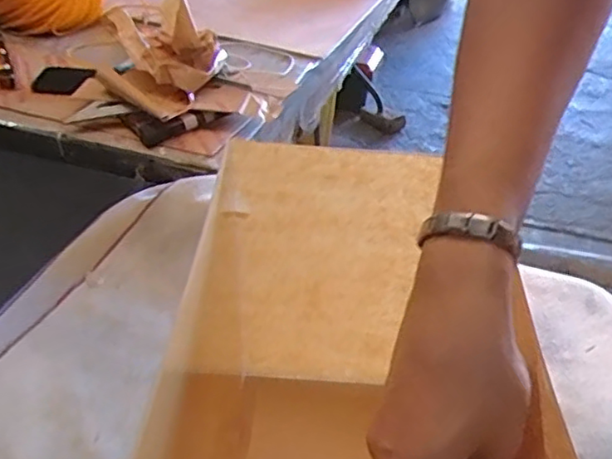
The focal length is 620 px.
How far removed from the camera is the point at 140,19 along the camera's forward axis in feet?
3.868

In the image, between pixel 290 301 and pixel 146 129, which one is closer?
pixel 290 301

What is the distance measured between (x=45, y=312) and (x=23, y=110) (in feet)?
1.360

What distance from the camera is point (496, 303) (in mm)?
260

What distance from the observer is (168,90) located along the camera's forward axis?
0.877m

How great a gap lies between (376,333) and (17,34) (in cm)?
92.1

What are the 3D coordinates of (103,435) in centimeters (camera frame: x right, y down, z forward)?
(-17.0, 17.4, 53.3)

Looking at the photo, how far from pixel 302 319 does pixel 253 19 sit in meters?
0.857

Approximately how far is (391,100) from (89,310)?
213.3 centimetres

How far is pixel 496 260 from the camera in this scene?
26.1cm

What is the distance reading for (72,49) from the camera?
3.640 feet

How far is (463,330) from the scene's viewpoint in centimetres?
25.8

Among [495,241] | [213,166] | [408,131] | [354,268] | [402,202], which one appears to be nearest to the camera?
[495,241]

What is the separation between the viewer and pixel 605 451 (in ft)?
1.732

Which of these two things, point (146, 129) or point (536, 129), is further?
point (146, 129)

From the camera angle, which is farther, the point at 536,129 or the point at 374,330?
the point at 374,330

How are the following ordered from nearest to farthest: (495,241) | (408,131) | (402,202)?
(495,241) → (402,202) → (408,131)

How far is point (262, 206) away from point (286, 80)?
0.594 metres

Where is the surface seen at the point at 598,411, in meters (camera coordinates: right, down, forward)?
(0.266, 0.165, 0.556)

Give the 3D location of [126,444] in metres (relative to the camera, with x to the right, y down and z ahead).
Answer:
(-0.151, 0.181, 0.531)

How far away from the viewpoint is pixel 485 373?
256 mm

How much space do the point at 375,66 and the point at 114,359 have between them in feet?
7.129

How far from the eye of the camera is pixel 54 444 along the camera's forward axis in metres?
0.522
